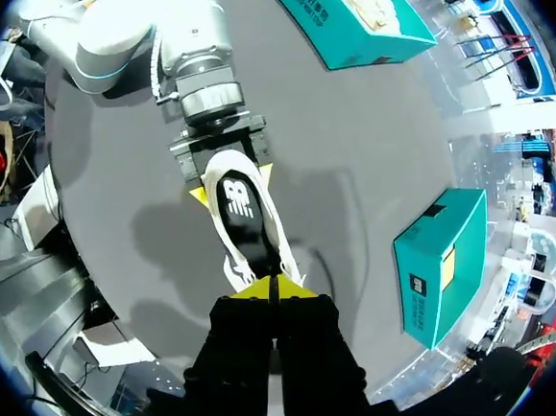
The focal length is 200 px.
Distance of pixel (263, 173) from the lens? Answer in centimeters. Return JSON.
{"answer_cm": 28.3}

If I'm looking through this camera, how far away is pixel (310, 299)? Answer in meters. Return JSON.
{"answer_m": 0.086}

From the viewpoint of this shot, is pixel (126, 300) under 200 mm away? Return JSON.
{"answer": false}

